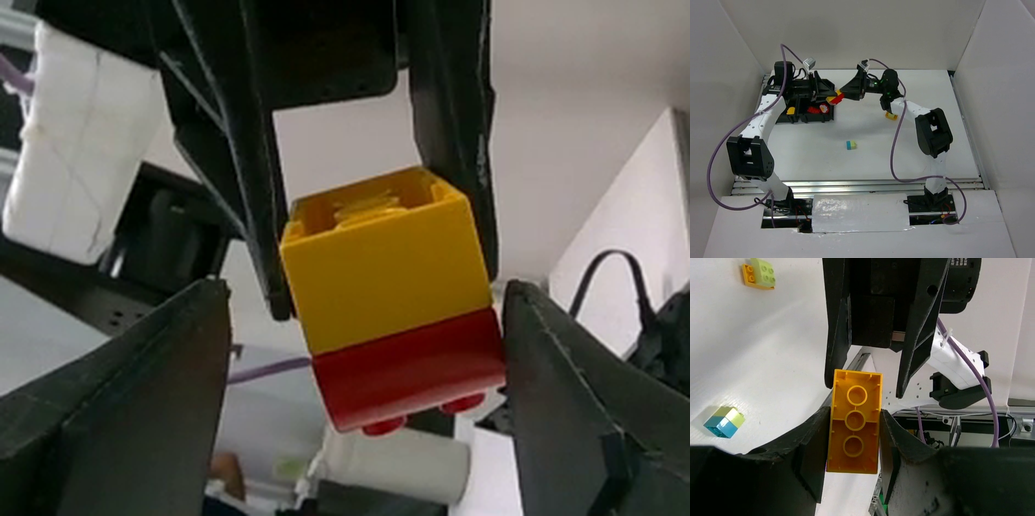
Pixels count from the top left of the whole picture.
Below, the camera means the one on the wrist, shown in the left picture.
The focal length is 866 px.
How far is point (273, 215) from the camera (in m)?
0.167
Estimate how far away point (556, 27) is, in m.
0.728
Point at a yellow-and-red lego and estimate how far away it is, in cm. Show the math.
Location: (390, 293)
Edges: (302, 326), (487, 275)
Size in the image = sqrt((487 - 302)**2 + (326 - 275)**2) = 192 px
Real size ~ 3.1 cm
Depth = focal length * real size / size in the image = 866 * 3.1 / 192 = 14.0 cm
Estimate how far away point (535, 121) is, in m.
0.813
